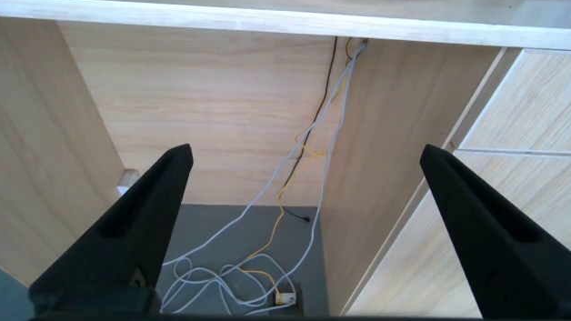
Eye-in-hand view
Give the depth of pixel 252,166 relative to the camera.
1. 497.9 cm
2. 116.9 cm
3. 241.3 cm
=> 2. 116.9 cm
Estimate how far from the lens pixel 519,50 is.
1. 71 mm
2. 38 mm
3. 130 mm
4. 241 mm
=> 4. 241 mm
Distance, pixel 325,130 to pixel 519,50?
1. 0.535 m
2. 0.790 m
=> 2. 0.790 m
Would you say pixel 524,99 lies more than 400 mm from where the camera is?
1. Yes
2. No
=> 2. No
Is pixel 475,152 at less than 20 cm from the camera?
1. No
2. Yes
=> 1. No
